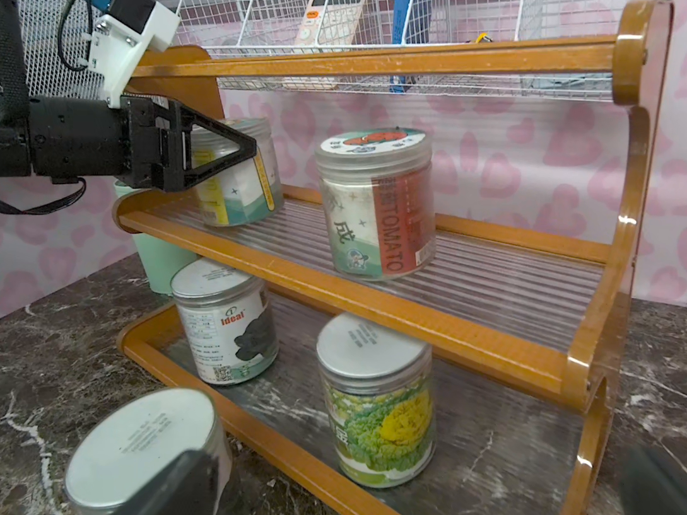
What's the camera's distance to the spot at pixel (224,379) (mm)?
457 millimeters
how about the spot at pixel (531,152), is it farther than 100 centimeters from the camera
Nope
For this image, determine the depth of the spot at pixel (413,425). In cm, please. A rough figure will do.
31 centimeters
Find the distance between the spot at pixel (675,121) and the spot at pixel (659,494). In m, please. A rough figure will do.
0.51 meters
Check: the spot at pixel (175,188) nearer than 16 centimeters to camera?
Nope
